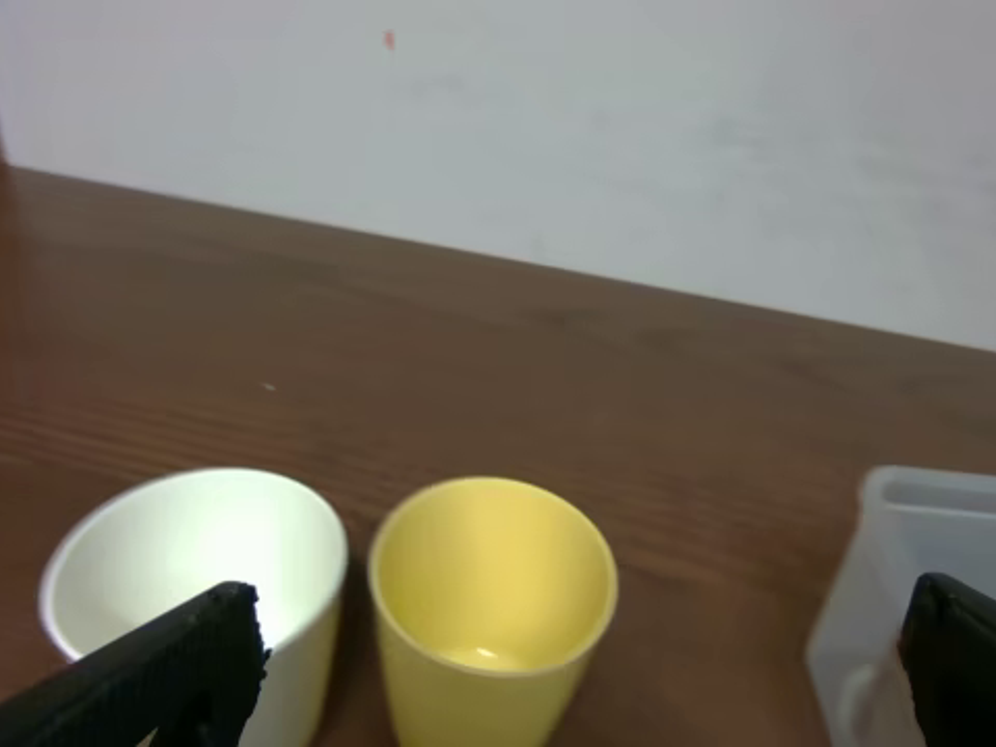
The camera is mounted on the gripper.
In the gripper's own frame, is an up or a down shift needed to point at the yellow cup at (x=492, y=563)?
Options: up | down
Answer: down
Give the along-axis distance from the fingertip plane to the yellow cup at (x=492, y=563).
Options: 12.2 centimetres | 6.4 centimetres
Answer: 12.2 centimetres
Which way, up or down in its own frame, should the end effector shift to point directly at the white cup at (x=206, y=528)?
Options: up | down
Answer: down
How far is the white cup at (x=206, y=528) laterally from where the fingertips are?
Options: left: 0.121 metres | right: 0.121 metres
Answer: left: 0.121 metres
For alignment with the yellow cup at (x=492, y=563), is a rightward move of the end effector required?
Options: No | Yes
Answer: No
